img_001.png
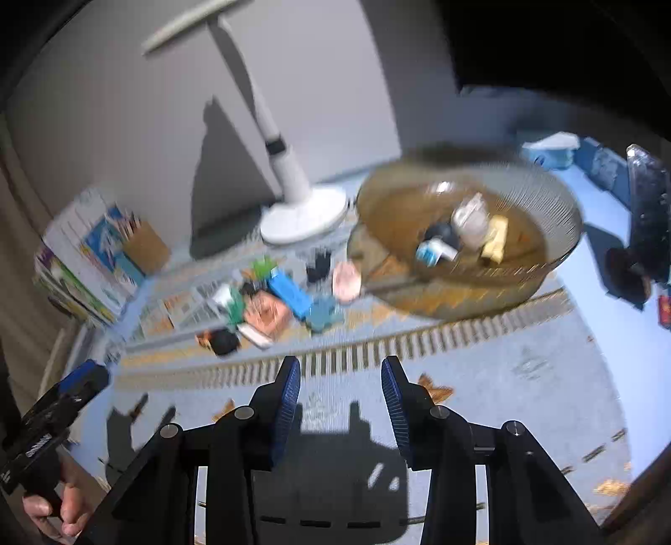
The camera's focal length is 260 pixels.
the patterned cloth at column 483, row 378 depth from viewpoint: 7.4 in
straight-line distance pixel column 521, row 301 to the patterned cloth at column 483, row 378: 3.7 in
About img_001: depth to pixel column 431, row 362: 8.4 in
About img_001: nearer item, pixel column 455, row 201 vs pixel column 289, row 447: pixel column 289, row 447
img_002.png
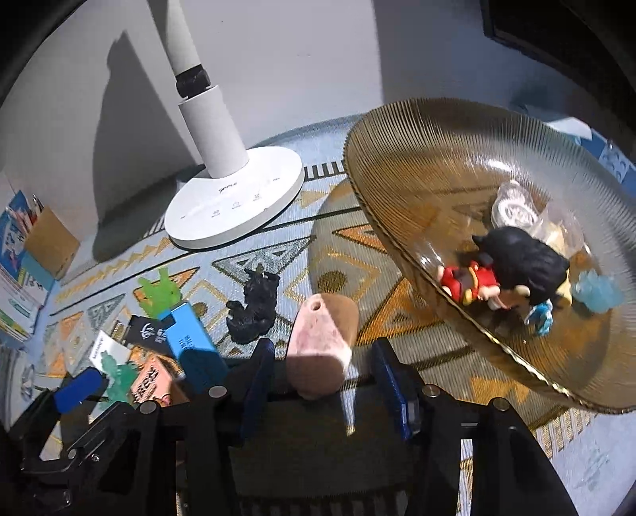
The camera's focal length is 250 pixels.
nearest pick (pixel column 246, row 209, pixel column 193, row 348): pixel column 193, row 348
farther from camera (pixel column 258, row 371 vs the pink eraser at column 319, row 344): the pink eraser at column 319, row 344
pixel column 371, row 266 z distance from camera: 6.2 in
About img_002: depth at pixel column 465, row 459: 3.2 in
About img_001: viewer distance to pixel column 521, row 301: 8.4 in
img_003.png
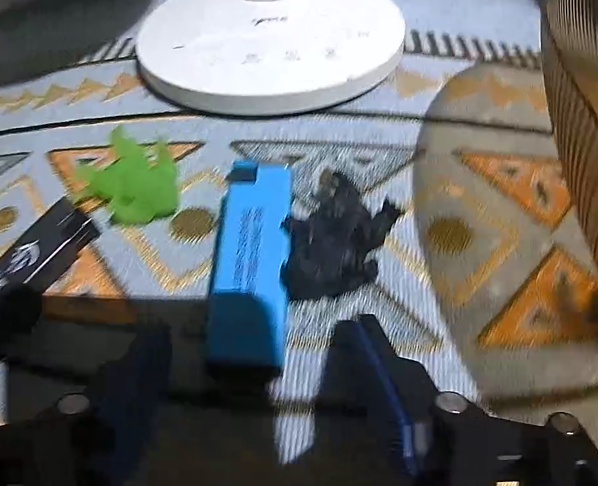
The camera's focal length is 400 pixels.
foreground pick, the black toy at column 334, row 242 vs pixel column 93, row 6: the black toy at column 334, row 242
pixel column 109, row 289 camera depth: 5.4 in
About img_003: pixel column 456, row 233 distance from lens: 5.8 in
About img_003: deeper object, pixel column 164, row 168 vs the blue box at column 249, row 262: pixel column 164, row 168
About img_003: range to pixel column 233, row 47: 7.4 in
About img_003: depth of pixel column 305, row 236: 5.1 in
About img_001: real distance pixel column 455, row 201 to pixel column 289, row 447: 14.6 in
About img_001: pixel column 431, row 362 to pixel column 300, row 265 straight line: 8.6 in
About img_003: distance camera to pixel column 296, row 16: 8.0 in
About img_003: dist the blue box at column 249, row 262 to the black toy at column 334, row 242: 1.1 in
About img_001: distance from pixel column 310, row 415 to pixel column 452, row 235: 9.2 in
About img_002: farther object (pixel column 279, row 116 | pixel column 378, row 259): pixel column 279, row 116
